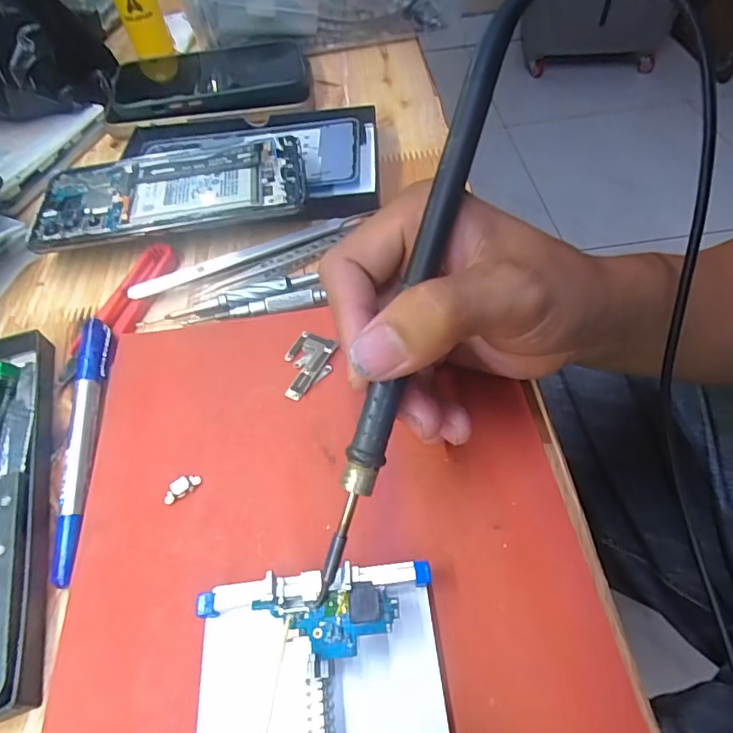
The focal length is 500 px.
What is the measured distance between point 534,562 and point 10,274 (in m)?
0.323

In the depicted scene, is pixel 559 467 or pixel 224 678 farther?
pixel 559 467

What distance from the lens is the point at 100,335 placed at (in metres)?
0.257

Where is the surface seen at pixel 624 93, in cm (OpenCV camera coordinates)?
(73.8, -78.3, 142.7)

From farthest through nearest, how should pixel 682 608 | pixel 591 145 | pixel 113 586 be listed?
pixel 591 145 > pixel 682 608 > pixel 113 586

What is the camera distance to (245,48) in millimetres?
409

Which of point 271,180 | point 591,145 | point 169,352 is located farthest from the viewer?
point 591,145

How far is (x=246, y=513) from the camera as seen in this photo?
0.674 ft

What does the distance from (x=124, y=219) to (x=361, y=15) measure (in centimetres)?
27.7

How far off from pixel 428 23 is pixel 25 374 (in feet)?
1.380

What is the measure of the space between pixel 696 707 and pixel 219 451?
1.053ft

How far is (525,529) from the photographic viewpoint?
0.635 ft

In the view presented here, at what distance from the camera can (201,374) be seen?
24.7 cm

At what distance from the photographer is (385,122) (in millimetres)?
373

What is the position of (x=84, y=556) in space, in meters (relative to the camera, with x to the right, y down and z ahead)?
(-0.113, 0.076, 0.200)

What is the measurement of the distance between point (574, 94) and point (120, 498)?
1.660 metres

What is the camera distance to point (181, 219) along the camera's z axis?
28.7 centimetres

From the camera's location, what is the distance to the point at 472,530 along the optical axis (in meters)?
0.194

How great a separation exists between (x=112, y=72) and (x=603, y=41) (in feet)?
5.046

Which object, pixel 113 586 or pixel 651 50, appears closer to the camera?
pixel 113 586

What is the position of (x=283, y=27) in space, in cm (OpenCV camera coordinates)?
(-6.7, -27.5, 40.4)

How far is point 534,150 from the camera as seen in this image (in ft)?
4.657

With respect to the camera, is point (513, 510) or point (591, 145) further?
point (591, 145)
